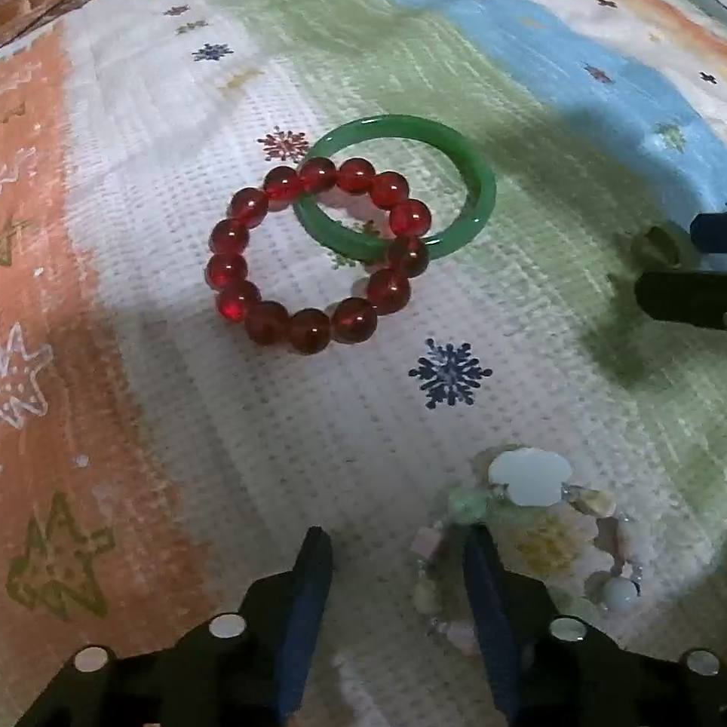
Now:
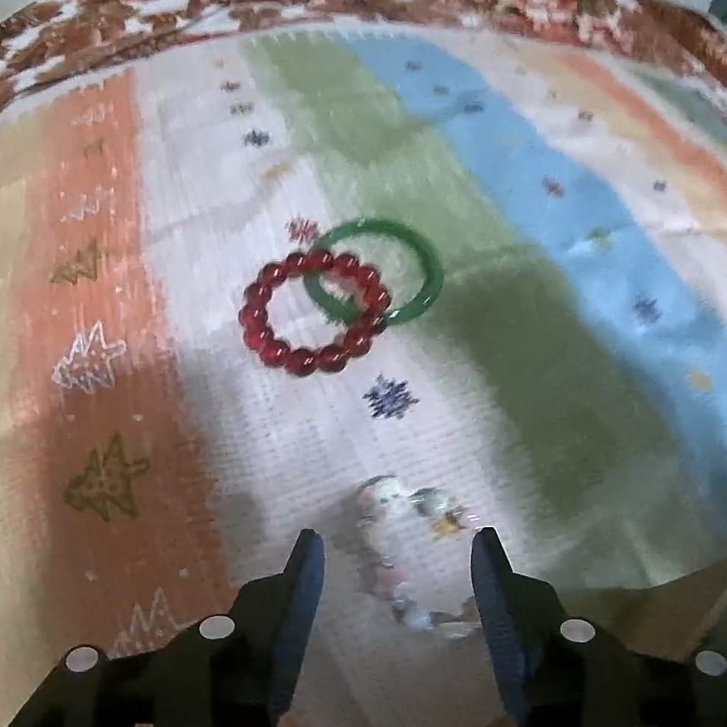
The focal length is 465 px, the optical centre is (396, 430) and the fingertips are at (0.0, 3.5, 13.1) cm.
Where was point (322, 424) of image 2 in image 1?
[352, 429]
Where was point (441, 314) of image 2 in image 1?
[501, 237]
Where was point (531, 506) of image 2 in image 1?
[661, 509]
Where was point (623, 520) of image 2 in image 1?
out of view
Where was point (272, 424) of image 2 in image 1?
[277, 440]
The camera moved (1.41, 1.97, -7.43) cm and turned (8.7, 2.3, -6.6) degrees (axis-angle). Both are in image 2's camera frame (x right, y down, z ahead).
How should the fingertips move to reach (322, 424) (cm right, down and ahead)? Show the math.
In image 1: (352, 429)
Lens distortion: small
With the camera's turn undone = (352, 429) rotated by (-8.7, -2.3, 6.6) degrees = (329, 494)
Shift in y = 494 - 424 = 70 px
Pixels from centre = 494 - 430 = 64 px
Depth = (focal length * move down - pixels from centre * move ahead) / shift = (465 * 1.97 - 64 * (-7.43)) / 70 = (916.05 - (-475.52)) / 70 = 1391.57 / 70 = 19.9 cm
Right of the camera = (x - centre x) * depth / focal length = (322 - 396) * 19.9 / 465 = -3.2 cm
Down from the camera = (y - centre y) * depth / focal length = (424 - 430) * 19.9 / 465 = -0.3 cm
Offset = (right, down, depth) - fingertips = (-3.2, -0.3, 19.9) - (0.0, 3.5, 13.1) = (-3.2, -3.8, 6.8) cm
Is that point where the fingertips would close? no
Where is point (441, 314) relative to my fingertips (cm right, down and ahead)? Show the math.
In image 1: (501, 237)
Lens distortion: too large to triangulate
Depth by eye: about 23.6 cm
Right of the camera: about 2.3 cm
Down from the camera: about -6.1 cm
Offset = (right, down, depth) - fingertips = (2.3, -6.1, 23.6) - (0.0, 3.5, 13.1) = (2.3, -9.6, 10.5) cm
Is that point where the fingertips would close? no
